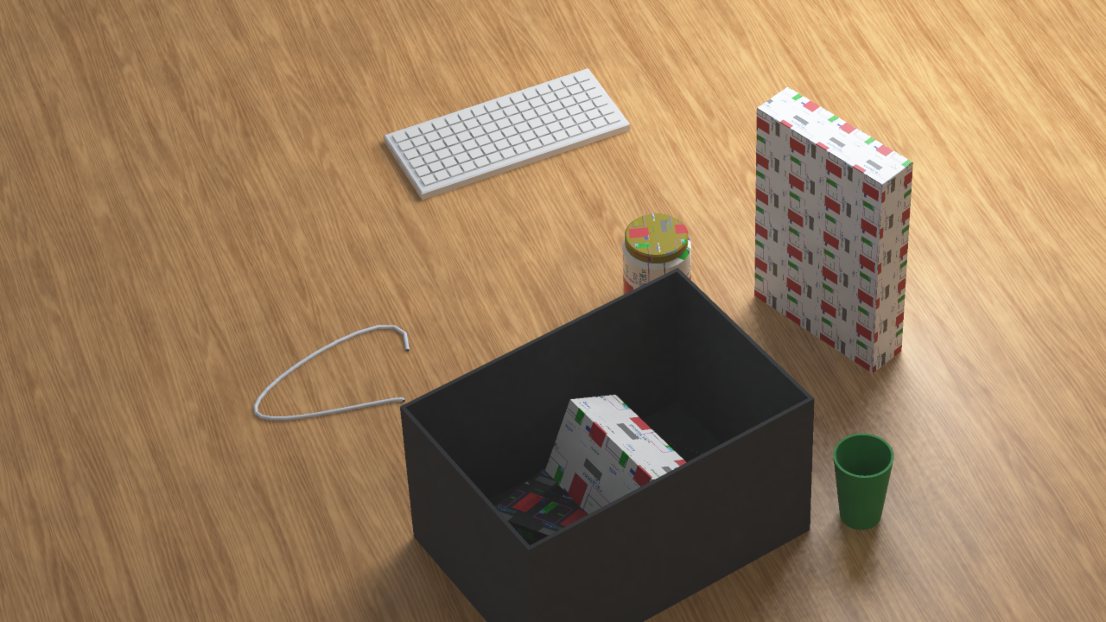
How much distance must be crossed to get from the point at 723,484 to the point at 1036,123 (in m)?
0.904

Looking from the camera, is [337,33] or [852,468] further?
[337,33]

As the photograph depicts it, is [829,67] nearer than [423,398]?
No

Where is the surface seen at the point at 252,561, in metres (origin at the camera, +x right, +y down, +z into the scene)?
(-0.348, 0.291, 3.486)

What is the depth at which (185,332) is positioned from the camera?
376.1cm

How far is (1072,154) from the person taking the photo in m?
3.935

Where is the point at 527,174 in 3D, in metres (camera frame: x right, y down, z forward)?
(-0.033, -0.180, 3.948)

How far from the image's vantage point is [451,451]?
344.3cm

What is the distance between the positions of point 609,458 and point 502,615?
21.2cm

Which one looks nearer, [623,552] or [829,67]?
[623,552]

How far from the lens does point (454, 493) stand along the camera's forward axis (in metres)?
3.316

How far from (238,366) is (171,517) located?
0.254m

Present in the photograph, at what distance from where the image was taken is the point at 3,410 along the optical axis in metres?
3.676

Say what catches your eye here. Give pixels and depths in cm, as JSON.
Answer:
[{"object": "keyboard", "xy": [505, 133], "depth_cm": 398.2}, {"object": "box", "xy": [607, 452], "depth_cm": 337.1}]

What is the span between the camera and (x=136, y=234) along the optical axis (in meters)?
3.893

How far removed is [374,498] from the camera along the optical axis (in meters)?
3.549

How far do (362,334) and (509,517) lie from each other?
1.347ft

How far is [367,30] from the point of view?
4173 mm
